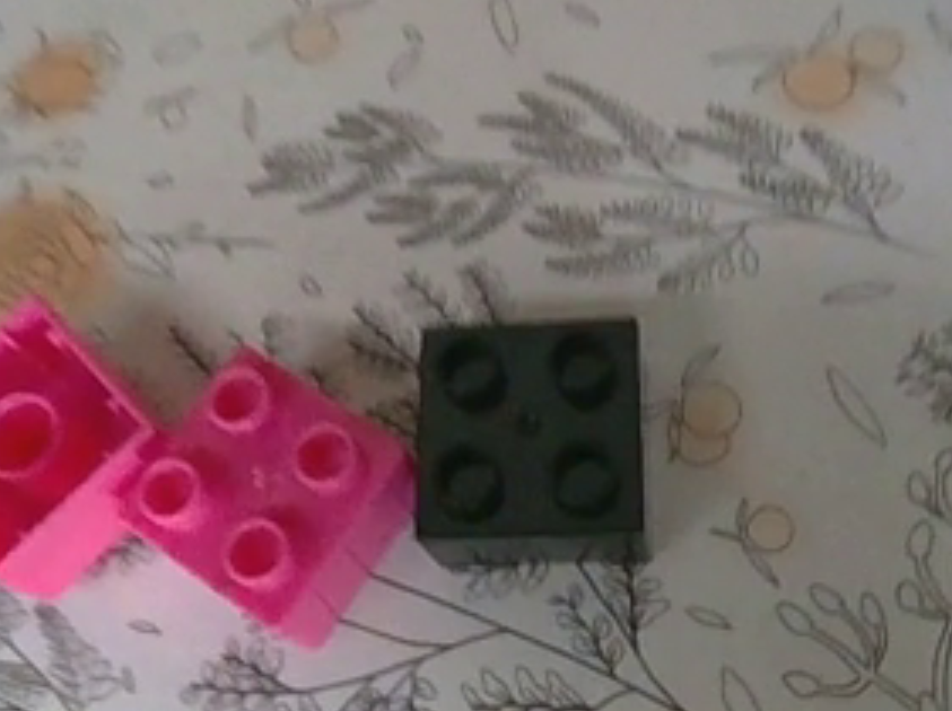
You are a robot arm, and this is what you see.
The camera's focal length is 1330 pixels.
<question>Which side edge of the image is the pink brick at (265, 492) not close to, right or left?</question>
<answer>right</answer>
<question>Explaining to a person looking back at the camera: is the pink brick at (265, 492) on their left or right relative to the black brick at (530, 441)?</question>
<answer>right</answer>
